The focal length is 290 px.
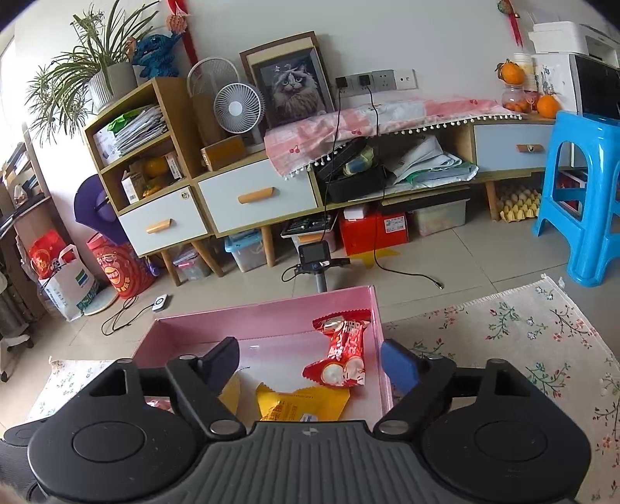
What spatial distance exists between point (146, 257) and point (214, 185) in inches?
20.84

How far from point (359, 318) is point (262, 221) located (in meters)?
0.760

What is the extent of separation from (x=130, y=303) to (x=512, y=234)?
1.613 metres

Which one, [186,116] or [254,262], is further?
[254,262]

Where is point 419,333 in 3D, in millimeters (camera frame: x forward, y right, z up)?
(248, 99, -55)

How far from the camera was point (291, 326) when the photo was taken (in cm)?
28.2

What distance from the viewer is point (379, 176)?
0.837 meters

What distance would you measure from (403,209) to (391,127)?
0.898 feet

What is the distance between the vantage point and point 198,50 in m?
0.817

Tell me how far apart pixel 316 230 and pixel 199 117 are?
0.579 m

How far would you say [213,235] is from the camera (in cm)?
105.8

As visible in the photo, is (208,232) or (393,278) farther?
(208,232)

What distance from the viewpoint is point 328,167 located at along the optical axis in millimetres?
823

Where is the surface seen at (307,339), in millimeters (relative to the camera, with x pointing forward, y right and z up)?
(278, -4, -64)

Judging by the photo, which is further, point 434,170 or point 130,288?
point 130,288

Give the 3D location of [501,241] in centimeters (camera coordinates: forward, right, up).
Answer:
(82.0, 64.3, 11.0)

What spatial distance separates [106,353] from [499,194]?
66.15 inches

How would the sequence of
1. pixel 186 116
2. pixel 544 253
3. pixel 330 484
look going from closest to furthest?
pixel 330 484 < pixel 544 253 < pixel 186 116

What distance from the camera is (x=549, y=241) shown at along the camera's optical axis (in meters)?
0.737

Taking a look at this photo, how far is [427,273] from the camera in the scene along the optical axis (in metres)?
0.810

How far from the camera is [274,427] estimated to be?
0.187ft

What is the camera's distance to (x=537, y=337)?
197 mm

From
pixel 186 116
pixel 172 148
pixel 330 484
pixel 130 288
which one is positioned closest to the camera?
pixel 330 484
